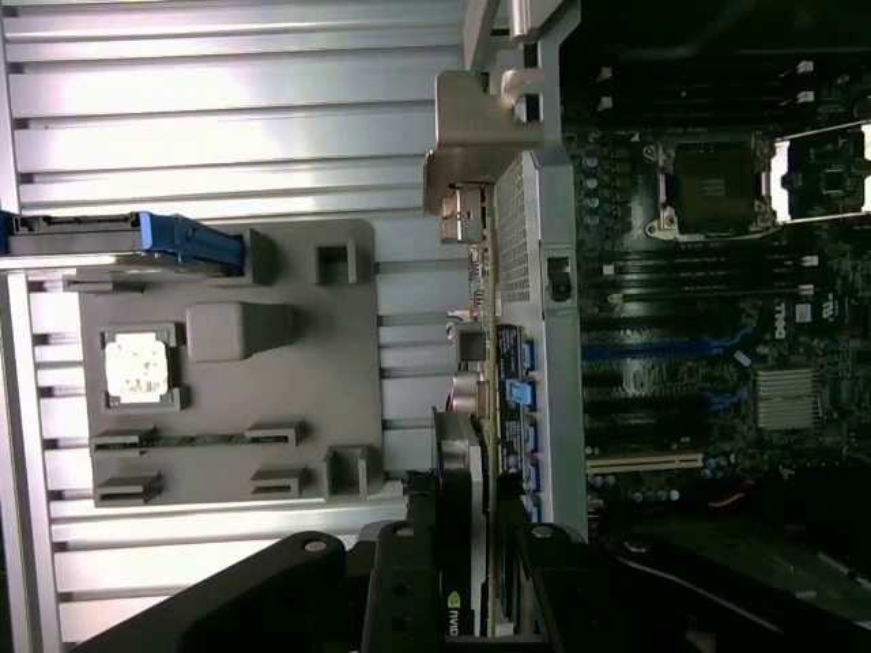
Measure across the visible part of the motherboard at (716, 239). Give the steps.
Actual size ≈ 30.7 cm
Endpoints: (716, 60), (716, 480)
Size in the image = 480 - 60 = 420 px
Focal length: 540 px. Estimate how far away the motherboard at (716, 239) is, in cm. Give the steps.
Distance from the camera = focal length · actual size / size in the image = 540 · 30.7 / 420 = 39.5 cm
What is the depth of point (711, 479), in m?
0.397
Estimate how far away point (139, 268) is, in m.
0.279
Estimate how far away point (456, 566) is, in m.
0.133
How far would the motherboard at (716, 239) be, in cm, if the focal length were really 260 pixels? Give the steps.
Distance from the camera = focal length · actual size / size in the image = 260 · 30.7 / 420 = 19.0 cm
